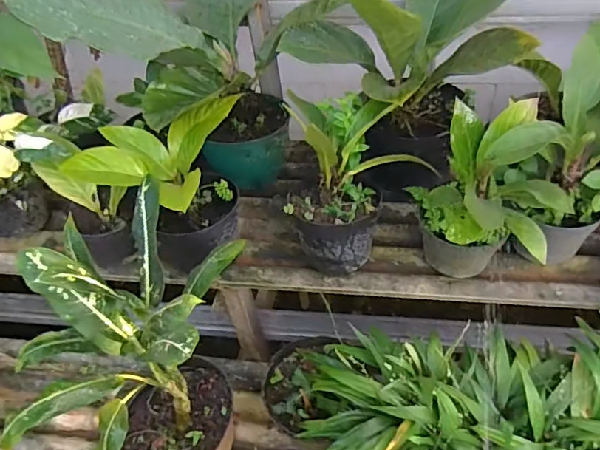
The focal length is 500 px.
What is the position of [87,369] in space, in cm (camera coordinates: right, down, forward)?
(-53.0, 36.3, 129.8)

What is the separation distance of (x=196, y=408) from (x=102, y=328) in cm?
36.2

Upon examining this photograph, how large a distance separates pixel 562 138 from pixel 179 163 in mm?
675

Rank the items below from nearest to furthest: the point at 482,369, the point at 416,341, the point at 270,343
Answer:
the point at 482,369
the point at 416,341
the point at 270,343

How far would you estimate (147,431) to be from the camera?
1.040m

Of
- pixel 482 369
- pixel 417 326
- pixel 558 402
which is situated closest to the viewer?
pixel 558 402

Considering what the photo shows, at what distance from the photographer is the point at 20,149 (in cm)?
104.7

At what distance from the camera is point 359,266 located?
1.027 metres

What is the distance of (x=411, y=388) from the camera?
802mm

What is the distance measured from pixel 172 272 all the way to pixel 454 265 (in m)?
0.594

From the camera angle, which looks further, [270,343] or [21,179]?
[270,343]

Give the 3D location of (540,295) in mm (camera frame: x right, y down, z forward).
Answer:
(473, 139, 938)

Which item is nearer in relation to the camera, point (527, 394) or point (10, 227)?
point (527, 394)

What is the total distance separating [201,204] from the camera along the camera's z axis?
1.021m

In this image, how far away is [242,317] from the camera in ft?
3.845

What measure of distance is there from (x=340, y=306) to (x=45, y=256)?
1320mm

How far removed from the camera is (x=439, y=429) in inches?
31.24

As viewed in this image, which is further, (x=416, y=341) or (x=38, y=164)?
(x=38, y=164)

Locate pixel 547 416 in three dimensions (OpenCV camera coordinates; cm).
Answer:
(40.6, 31.3, 78.2)

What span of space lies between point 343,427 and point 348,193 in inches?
17.00

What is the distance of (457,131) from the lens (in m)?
0.825

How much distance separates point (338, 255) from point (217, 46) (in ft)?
1.804

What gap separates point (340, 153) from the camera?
3.099 ft
